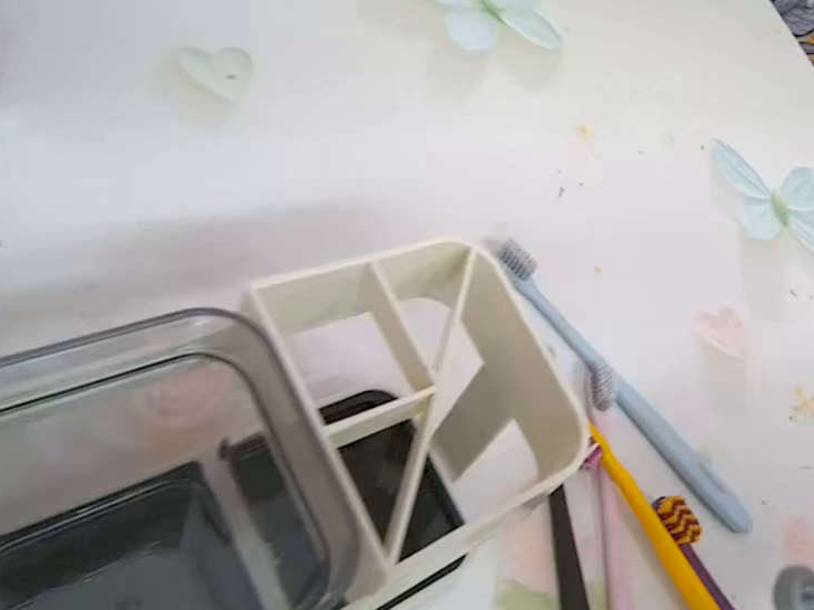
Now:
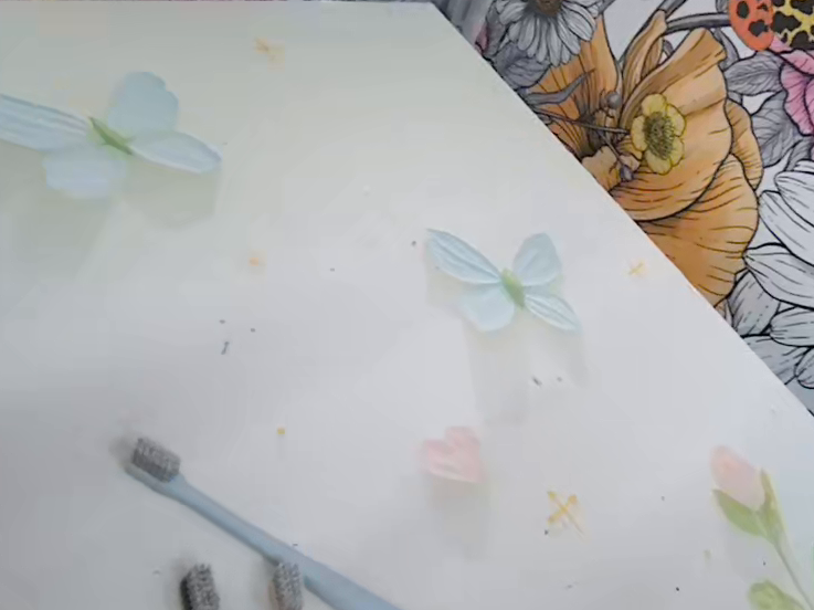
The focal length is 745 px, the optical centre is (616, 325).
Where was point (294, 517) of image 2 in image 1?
[603, 339]
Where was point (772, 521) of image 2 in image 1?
out of view
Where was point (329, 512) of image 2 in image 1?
[628, 343]
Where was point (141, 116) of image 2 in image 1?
out of view
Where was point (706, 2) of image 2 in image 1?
out of view
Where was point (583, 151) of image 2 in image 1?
out of view
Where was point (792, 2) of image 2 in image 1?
out of view
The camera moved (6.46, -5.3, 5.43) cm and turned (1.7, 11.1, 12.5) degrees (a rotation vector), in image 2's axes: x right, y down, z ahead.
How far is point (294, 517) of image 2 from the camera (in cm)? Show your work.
Same point in image 1: (603, 339)
Lens distortion: small, but non-square pixels can throw off triangulation
Depth ≈ 33.6 cm
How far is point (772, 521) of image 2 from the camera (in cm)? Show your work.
Same point in image 1: out of view, so can't triangulate
Depth ≈ 49.4 cm
